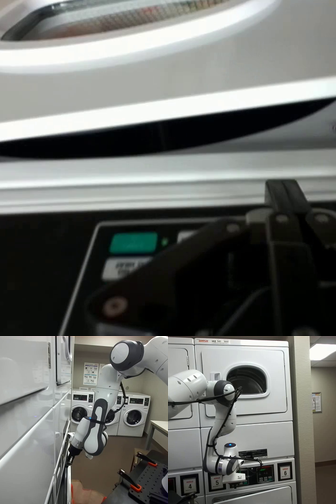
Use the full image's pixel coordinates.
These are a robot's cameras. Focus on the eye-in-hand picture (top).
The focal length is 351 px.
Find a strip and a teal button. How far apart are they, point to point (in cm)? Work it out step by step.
Strip: pixel (22, 260), depth ≈ 18.0 cm
Teal button: pixel (134, 242), depth ≈ 18.5 cm
Difference in the image plane ≈ 5.6 cm
Depth difference = 18.5 - 18.0 = 0.5 cm
Distance = √(difference in the image plane² + depth difference²) = √(5.6² + 0.5²) = 5.6 cm
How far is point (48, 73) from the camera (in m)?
0.292
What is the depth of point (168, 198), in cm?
20.9
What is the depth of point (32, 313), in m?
0.157
